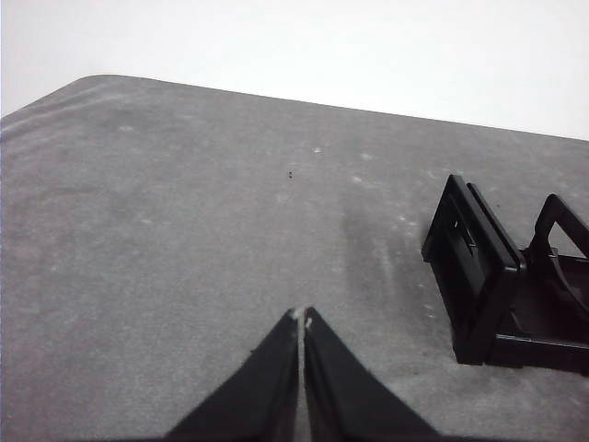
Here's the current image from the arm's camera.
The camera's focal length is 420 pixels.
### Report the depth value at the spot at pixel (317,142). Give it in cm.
55.7 centimetres.

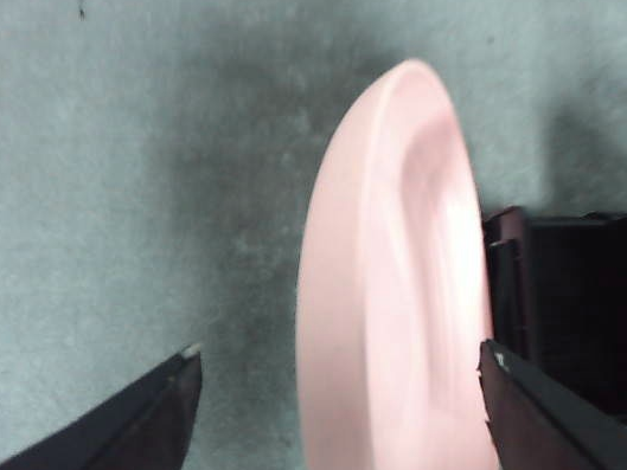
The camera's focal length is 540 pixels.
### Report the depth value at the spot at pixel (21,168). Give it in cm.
28.1 centimetres.

